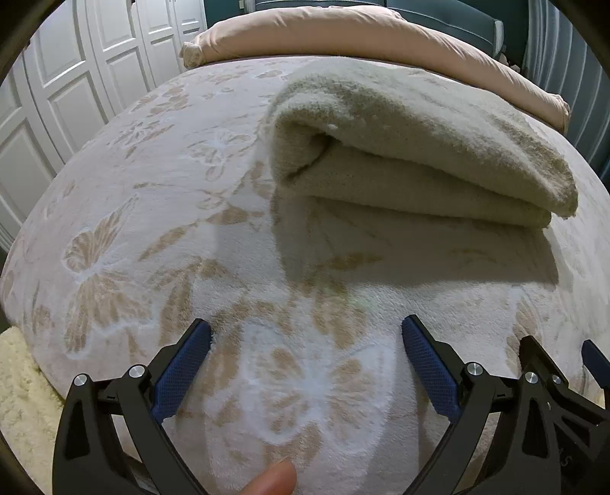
the spot at pixel x=285, y=419 range from camera: 8.1 centimetres
the beige fleecy cloth near x=412, y=152 camera distance: 10.8 centimetres
the spot at pixel x=428, y=372 depth from viewpoint: 7.5 centimetres
the bedspread near x=153, y=229 z distance from camera: 14.0 centimetres
proximity winner the spot at pixel x=303, y=326 vs the spot at pixel x=252, y=217: the spot at pixel x=303, y=326
